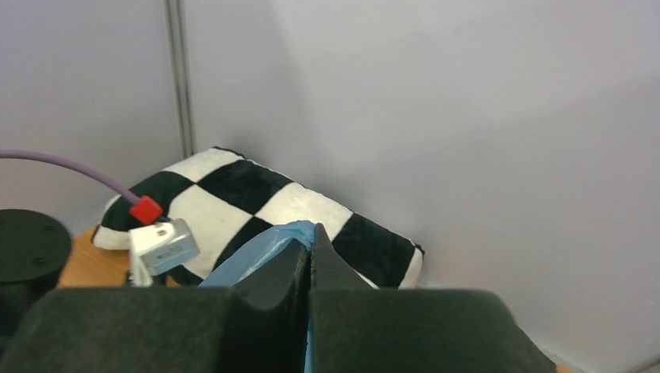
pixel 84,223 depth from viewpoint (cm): 80.8
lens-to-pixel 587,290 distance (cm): 64.8
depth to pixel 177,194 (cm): 65.9
